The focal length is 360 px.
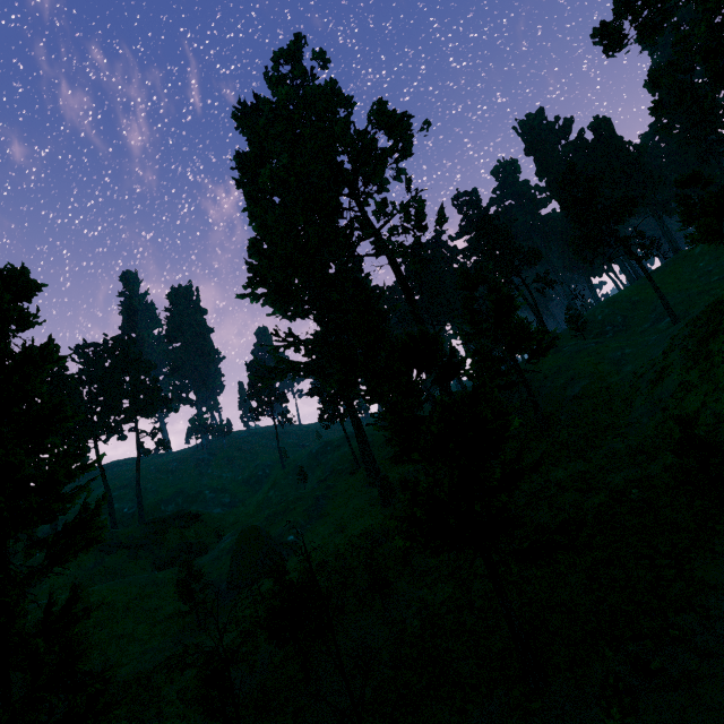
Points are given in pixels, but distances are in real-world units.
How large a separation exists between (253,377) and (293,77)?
41.4 meters

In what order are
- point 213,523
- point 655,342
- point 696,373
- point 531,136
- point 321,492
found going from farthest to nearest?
1. point 531,136
2. point 213,523
3. point 321,492
4. point 655,342
5. point 696,373

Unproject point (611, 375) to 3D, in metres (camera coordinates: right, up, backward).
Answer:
(23.73, -1.24, -34.44)

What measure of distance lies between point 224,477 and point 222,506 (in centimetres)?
1145

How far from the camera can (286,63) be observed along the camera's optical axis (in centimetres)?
5169

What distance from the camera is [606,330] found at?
178 feet

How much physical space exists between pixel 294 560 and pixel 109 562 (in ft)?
100

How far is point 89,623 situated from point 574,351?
5892 cm

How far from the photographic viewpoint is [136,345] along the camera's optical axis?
7475 centimetres

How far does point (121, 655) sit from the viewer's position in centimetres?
3150

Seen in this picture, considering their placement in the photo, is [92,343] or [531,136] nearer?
[92,343]

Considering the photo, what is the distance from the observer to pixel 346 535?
3675 cm

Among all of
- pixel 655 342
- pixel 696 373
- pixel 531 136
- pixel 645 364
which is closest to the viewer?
pixel 696 373

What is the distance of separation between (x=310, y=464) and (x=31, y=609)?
4307cm

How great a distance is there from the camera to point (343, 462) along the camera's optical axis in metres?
64.6

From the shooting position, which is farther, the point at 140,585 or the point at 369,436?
the point at 369,436

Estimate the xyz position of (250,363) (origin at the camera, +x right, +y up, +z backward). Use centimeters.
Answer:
(-2368, -36, -7694)

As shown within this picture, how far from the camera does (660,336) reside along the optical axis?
114 feet

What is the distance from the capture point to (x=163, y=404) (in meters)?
70.1

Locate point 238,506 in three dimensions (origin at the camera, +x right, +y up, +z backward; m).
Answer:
(-23.46, -27.32, -68.56)

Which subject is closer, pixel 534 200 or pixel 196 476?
pixel 534 200

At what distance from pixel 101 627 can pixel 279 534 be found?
17957mm

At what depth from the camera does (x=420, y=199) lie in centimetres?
3931
